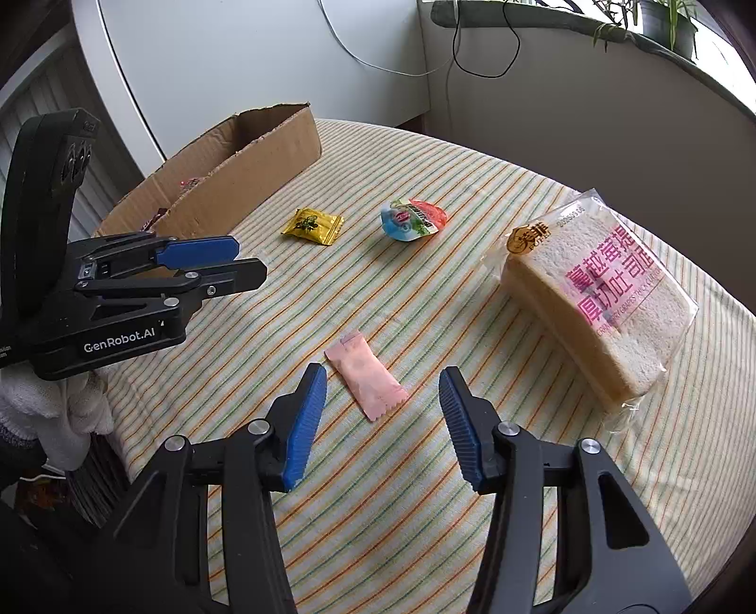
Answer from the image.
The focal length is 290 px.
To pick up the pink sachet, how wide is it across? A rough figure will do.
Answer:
20 mm
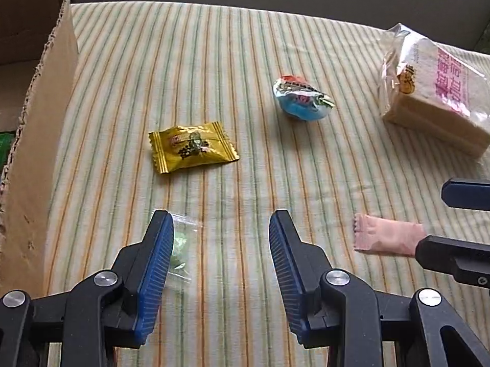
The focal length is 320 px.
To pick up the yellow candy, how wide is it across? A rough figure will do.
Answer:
22 mm
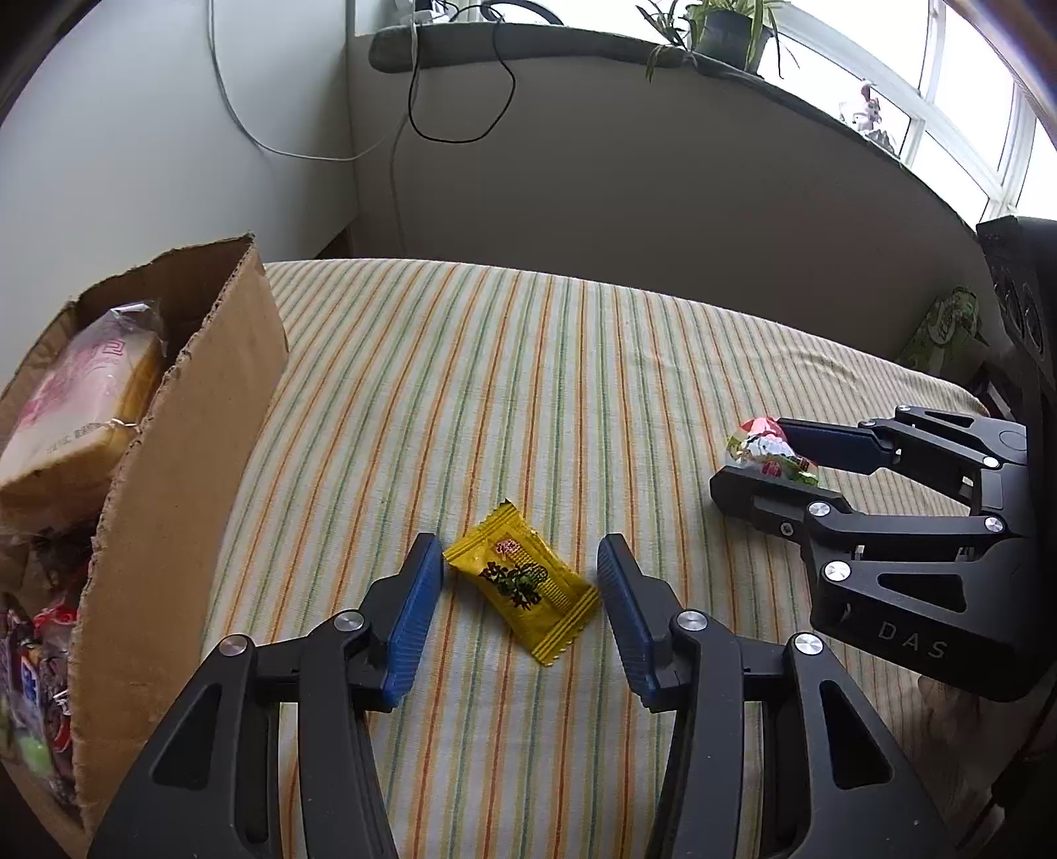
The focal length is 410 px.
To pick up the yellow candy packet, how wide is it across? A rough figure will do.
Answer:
23 mm
